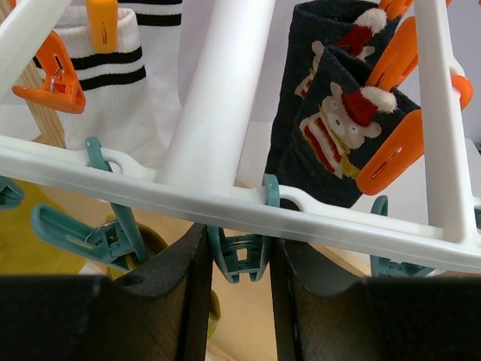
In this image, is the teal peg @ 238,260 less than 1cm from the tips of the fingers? Nope.
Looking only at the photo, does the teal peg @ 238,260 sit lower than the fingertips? Yep.
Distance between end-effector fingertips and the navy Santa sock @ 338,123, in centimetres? 12.6cm.
